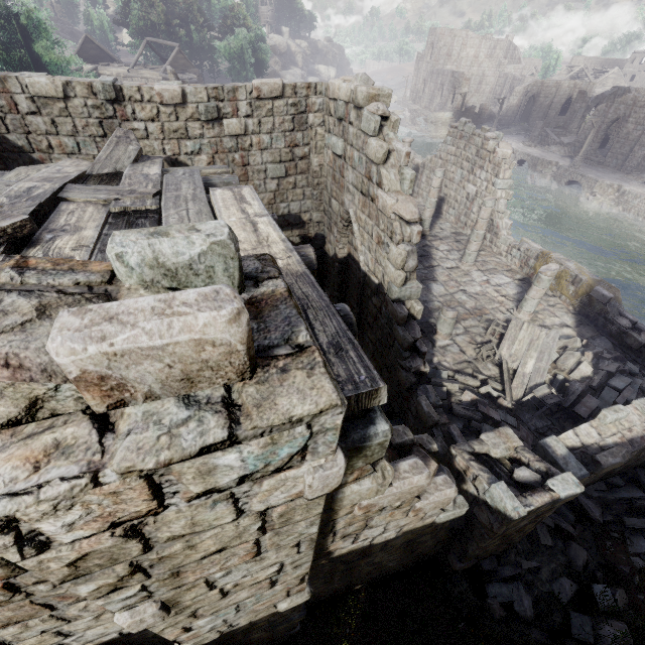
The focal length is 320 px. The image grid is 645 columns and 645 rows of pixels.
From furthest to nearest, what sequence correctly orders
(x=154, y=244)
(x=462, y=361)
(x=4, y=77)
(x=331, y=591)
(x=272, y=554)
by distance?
(x=462, y=361)
(x=4, y=77)
(x=331, y=591)
(x=272, y=554)
(x=154, y=244)

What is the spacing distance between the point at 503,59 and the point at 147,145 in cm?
8643

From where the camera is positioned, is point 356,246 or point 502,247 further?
point 502,247

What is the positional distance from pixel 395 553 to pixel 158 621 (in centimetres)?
441

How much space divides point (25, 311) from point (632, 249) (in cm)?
3550

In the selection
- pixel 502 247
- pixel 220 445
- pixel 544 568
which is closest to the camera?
pixel 220 445

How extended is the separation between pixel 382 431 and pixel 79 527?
1657 millimetres

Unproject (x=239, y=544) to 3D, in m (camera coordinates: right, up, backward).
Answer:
(-0.47, -1.26, -1.83)

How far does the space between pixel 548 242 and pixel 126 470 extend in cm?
3195

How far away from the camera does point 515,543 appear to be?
638 centimetres

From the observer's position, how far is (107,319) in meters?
1.06

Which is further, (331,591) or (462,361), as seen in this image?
(462,361)

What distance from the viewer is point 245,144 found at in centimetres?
945

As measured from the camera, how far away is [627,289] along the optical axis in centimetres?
2092

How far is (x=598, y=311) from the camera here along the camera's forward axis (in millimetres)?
12445

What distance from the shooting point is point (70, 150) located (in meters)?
8.26

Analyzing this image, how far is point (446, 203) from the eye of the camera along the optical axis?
1923 centimetres

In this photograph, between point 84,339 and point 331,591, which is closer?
point 84,339

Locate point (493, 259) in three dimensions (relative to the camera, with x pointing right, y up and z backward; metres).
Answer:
(8.52, 3.14, -16.08)

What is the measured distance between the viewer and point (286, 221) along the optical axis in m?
11.3

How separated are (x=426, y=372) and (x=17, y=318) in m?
7.79

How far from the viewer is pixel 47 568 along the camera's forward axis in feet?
4.17

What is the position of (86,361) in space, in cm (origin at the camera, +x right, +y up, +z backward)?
(-76, -12, -103)
